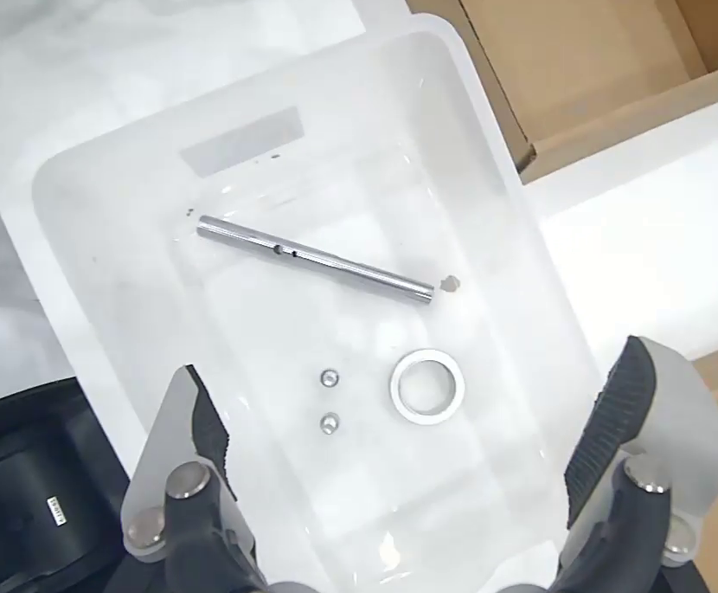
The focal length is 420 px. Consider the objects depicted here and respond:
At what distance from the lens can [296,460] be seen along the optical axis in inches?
10.84

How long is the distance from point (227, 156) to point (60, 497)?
534 mm

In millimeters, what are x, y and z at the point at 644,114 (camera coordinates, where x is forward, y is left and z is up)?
(244, -183, 118)

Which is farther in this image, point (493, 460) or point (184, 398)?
point (493, 460)

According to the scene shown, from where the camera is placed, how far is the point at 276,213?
28.6 centimetres

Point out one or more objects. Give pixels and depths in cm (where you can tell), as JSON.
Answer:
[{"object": "metal ring", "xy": [428, 384]}, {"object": "whole rod", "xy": [313, 261], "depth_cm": 28.2}, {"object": "bin", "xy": [107, 274]}]

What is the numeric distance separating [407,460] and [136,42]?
330 millimetres

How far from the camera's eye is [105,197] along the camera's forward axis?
0.282m

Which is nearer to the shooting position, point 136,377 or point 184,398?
point 184,398

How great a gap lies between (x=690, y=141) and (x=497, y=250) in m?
0.194

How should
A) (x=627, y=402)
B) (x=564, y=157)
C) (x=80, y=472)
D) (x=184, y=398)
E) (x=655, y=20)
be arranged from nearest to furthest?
(x=627, y=402) < (x=184, y=398) < (x=564, y=157) < (x=655, y=20) < (x=80, y=472)

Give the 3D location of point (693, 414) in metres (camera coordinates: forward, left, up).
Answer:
(0.072, -0.067, -0.024)

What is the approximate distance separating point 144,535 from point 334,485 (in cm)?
21.0

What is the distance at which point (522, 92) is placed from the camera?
29.7 centimetres

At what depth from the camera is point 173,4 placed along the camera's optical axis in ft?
0.965

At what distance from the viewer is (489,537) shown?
27.2cm

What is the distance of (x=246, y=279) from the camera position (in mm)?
282

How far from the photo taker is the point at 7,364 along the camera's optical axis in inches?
20.86
